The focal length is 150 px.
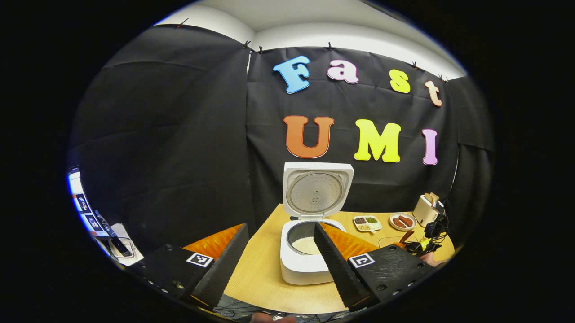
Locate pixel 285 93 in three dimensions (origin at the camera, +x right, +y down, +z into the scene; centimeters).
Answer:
(-1.3, -51.2, 82.4)

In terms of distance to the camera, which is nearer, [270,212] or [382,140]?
[382,140]

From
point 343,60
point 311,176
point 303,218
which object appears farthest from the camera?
point 343,60

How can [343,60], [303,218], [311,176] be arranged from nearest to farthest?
[311,176] → [303,218] → [343,60]

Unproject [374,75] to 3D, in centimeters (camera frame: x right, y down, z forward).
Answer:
(58.2, -66.2, 64.8)

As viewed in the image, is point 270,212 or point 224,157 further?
point 270,212

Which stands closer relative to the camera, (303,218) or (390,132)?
(303,218)

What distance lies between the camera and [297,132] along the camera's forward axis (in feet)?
2.82

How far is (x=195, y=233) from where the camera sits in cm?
57.9

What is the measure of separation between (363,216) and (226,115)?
3.335 ft

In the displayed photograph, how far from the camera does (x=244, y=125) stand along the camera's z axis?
85.1 centimetres

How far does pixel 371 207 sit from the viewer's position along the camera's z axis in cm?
83.1

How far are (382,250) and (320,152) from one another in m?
0.82

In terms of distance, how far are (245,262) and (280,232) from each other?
237 millimetres

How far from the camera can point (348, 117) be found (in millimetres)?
775

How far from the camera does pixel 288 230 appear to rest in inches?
16.40

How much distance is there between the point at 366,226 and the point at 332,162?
47.6 centimetres

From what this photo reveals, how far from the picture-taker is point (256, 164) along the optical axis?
94.0 cm

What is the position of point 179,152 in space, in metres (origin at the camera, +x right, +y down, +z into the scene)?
(-0.485, -0.053, 0.515)

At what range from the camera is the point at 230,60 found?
2.066 feet

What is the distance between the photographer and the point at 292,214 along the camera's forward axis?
499mm

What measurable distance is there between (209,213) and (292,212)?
498 mm

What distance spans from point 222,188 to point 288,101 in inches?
28.23
